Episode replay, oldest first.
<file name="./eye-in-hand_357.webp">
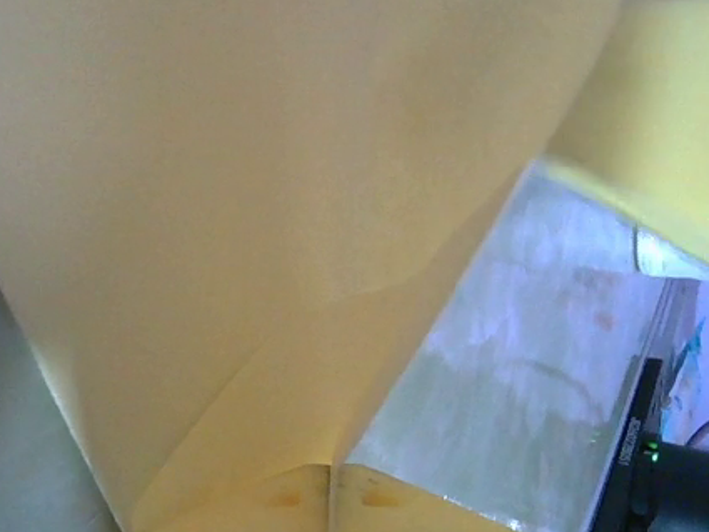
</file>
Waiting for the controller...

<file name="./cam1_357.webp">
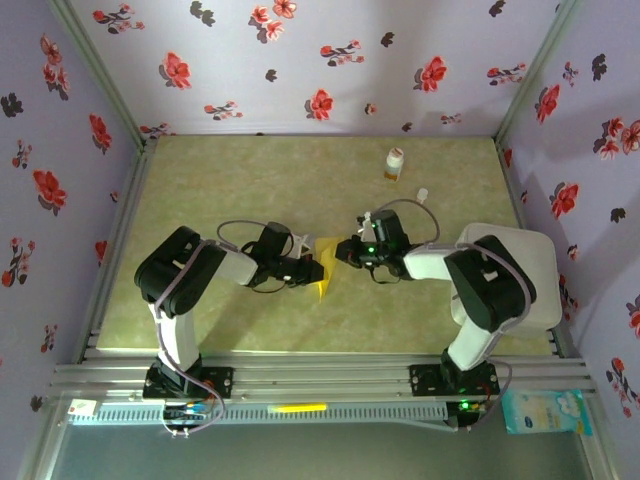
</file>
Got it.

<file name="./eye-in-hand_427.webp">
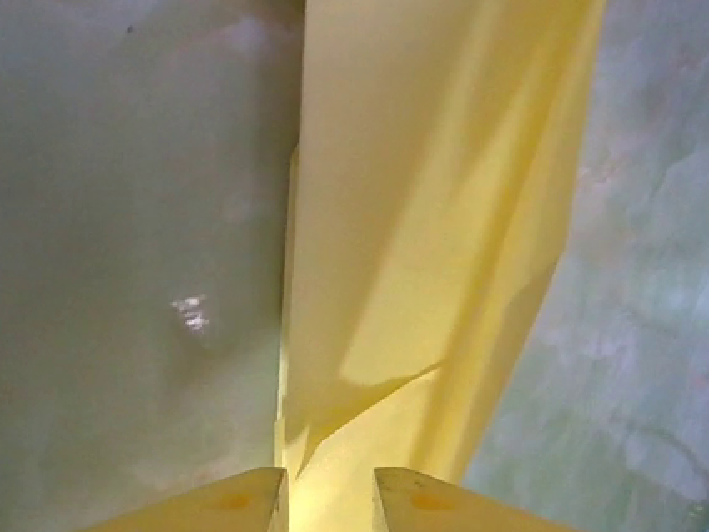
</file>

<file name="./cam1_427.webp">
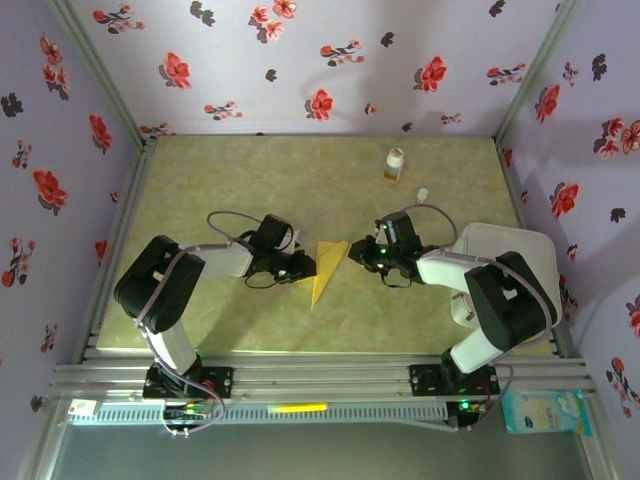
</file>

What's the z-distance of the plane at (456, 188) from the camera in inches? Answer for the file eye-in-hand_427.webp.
4.8 inches
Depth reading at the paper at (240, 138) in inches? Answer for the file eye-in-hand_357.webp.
3.0 inches
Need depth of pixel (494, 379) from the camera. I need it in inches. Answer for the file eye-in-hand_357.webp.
7.2 inches
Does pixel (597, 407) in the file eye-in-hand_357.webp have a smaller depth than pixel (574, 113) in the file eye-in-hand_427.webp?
no
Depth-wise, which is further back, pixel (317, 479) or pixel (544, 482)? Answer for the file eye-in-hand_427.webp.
pixel (544, 482)
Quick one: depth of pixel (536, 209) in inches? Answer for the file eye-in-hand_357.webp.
7.9 inches
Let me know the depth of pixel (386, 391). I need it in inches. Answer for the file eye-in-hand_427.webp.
4.8 inches
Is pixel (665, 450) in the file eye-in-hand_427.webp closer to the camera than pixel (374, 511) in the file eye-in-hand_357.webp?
no
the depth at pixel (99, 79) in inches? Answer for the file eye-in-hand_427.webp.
2.8 inches
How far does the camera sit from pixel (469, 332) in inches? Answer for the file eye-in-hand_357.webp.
6.4 inches
